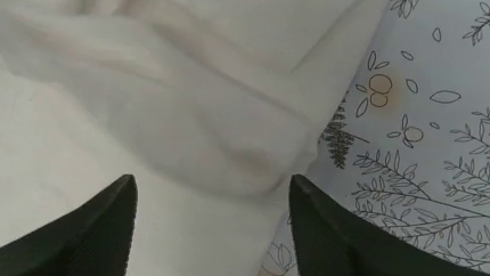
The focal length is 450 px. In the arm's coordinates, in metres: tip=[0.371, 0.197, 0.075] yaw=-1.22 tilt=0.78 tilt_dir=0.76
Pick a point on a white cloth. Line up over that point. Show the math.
White cloth: pixel (51, 81)
Going straight down, the gripper lands at: (261, 148)
Offset right in the picture ≈ -0.105 m
Offset up in the picture ≈ 0.029 m
Picture right, in the arm's axes = (cos(yaw), sin(yaw)) = (cos(-1.22), sin(-1.22)) = (0.344, -0.939)
Picture up, in the arm's axes = (-sin(yaw), cos(yaw)) = (0.939, 0.344)
Move = offset right * picture right + offset up * picture up = -0.105 * (0.344, -0.939) + 0.029 * (0.939, 0.344) = (-0.009, 0.109) m
Goal = tip + move = (0.371, 0.197) + (-0.009, 0.109) = (0.362, 0.306) m
Length of the move = sqrt((-0.009)^2 + 0.109^2) = 0.109 m
Already lined up (within 0.02 m)? 0.109 >= 0.02, so no
